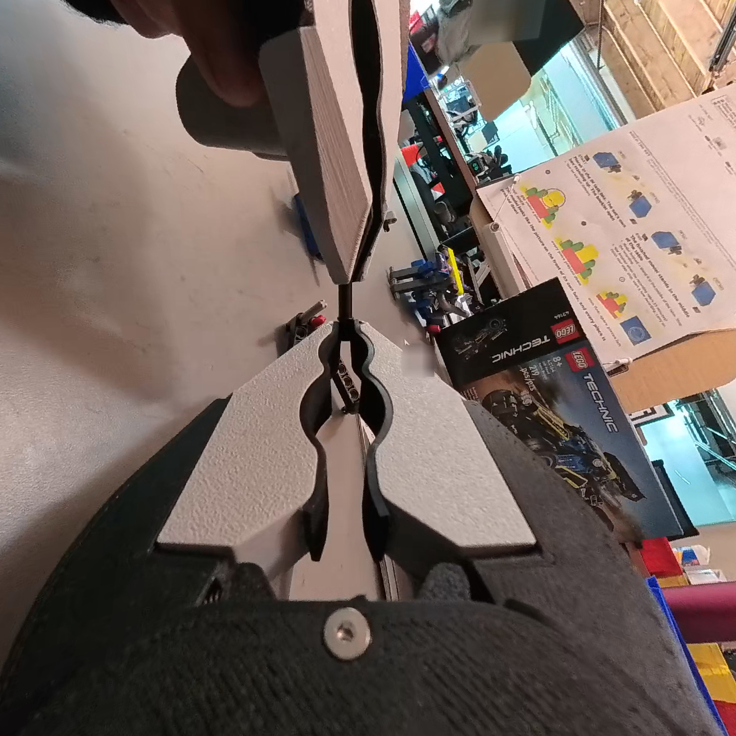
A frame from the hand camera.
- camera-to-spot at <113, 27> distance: 7.3 inches
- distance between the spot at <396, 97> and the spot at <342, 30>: 1.6 inches
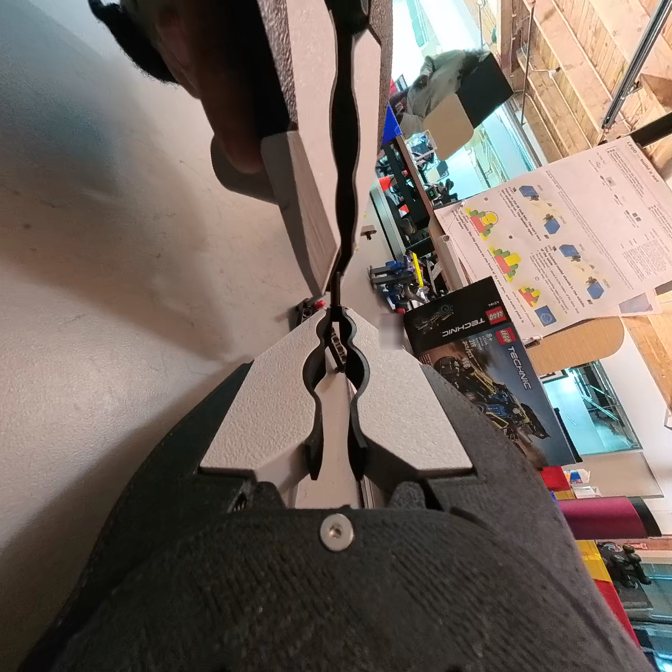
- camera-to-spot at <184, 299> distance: 5.5 inches
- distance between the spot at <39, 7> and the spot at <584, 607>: 10.9 inches
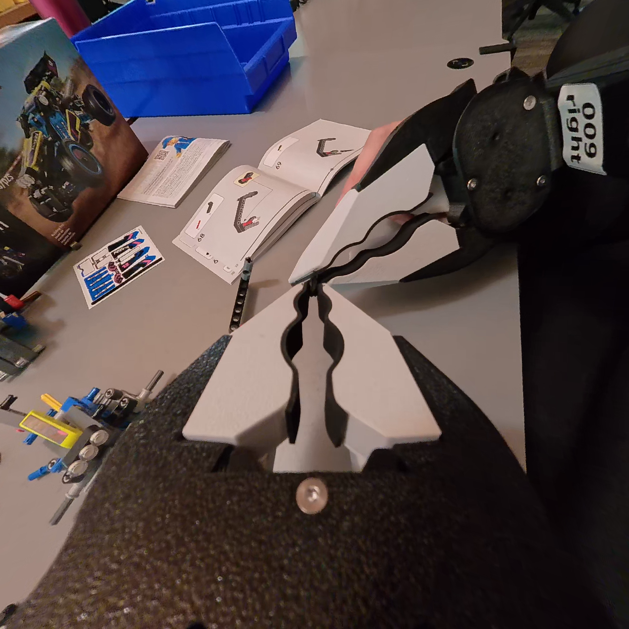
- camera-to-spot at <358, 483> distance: 2.0 inches
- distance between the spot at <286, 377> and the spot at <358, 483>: 1.4 inches
